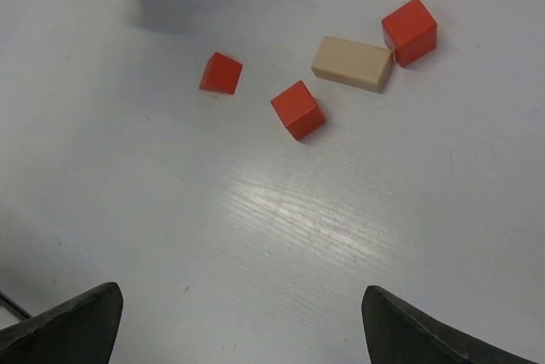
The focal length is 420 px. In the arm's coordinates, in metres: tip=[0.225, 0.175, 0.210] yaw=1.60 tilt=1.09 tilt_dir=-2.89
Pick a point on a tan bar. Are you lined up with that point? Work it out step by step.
Tan bar: at (351, 64)
Where the gripper would land, going straight down: (347, 306)
Gap right in the picture ≈ 0.013 m
Gap up in the picture ≈ 0.188 m
Picture right, in the arm's axes = (cos(yaw), sin(yaw)) = (cos(1.60), sin(1.60)) = (-0.029, 1.000)
Picture up, in the arm's axes = (-sin(yaw), cos(yaw)) = (-1.000, -0.029)
Move = gap right · picture right + gap up · picture up = 0.013 · (-0.029, 1.000) + 0.188 · (-1.000, -0.029) = (-0.188, 0.008) m
Goal = tip + move = (0.225, 0.175) + (-0.188, 0.008) = (0.037, 0.183) m
Length of the move = √((-0.188)² + 0.008²) = 0.188 m
Lined up (within 0.02 m)? 0.188 ≥ 0.02, so no
